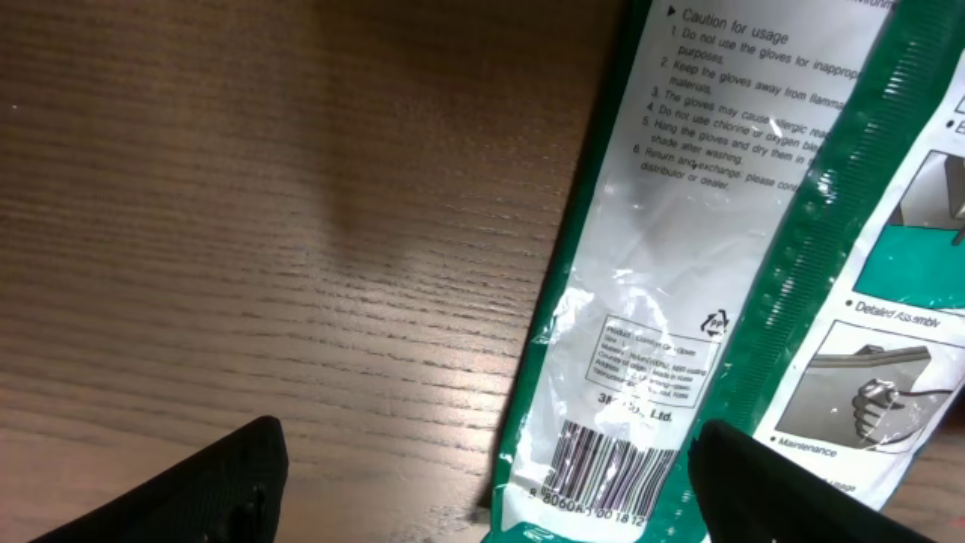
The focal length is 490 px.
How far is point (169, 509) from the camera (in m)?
0.07
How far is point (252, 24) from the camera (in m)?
0.12
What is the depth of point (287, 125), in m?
0.13
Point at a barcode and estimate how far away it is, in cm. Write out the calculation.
Pixel: (608, 475)
Opposite edges: (554, 457), (660, 487)
Size in pixels = sqrt((660 - 554)^2 + (487 - 457)^2) = 110 px
True size ≈ 3.4 cm
Depth = focal length * true size / size in pixels = 490 * 3.4 / 110 = 15.1 cm
